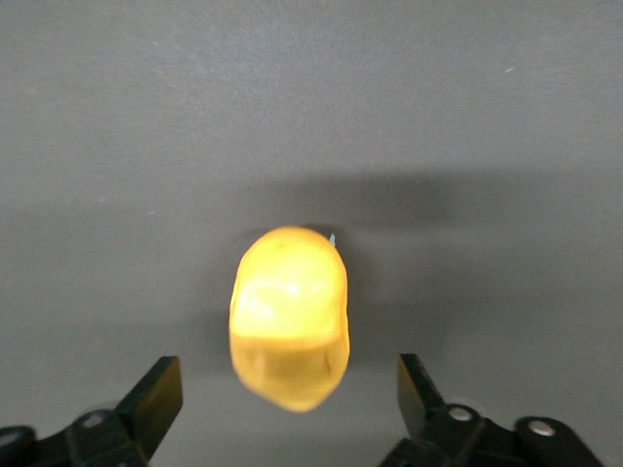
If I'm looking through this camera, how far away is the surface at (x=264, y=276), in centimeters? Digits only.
15.6
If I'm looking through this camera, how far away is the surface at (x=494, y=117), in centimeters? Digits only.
17.6
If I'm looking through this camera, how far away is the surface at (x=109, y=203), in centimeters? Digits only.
18.8
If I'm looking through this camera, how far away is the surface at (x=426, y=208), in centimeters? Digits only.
18.8
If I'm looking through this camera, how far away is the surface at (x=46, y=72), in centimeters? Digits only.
17.3
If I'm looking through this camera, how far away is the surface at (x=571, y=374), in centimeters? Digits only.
21.0
